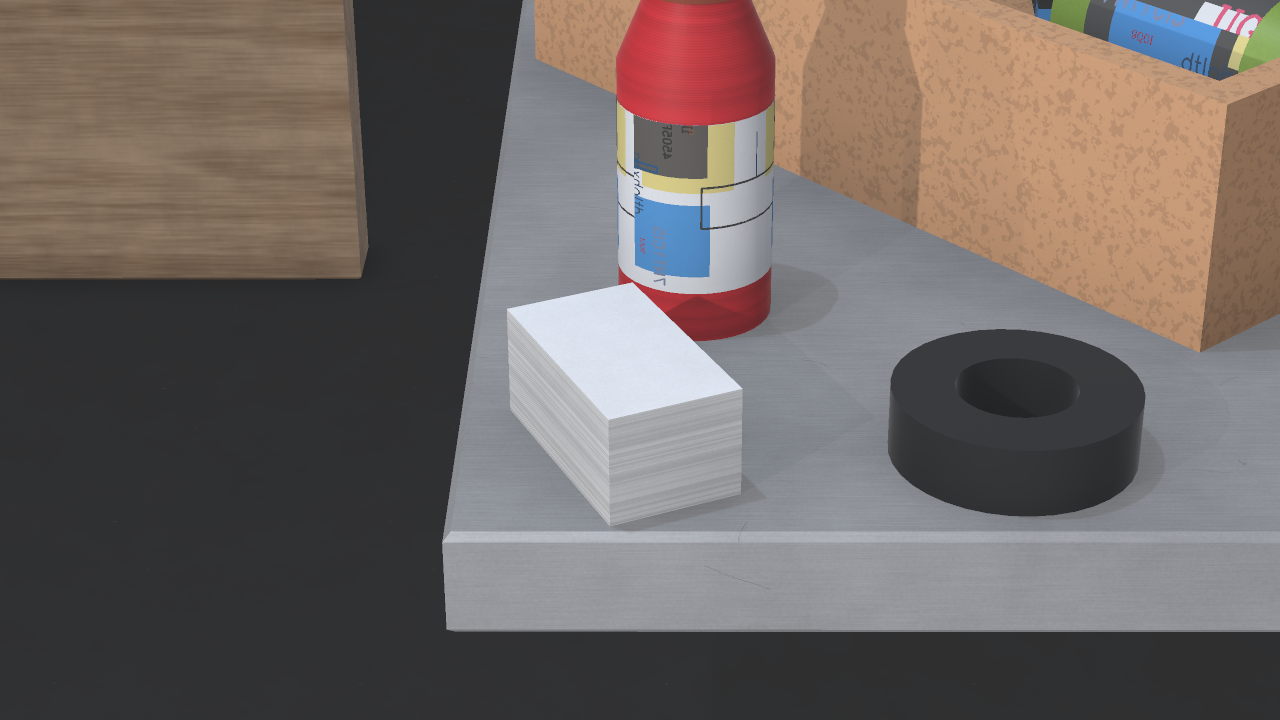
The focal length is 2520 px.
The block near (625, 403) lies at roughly 62.3cm from the camera.
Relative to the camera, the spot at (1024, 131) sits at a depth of 73.4cm.
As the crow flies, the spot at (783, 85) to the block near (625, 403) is 21.8cm.
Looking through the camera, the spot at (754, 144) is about 69.6cm away.
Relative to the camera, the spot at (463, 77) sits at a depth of 313.3cm.
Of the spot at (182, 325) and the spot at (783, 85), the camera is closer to the spot at (783, 85).
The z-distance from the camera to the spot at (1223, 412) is 67.9cm.
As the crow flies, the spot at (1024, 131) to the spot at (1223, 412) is 10.8cm.
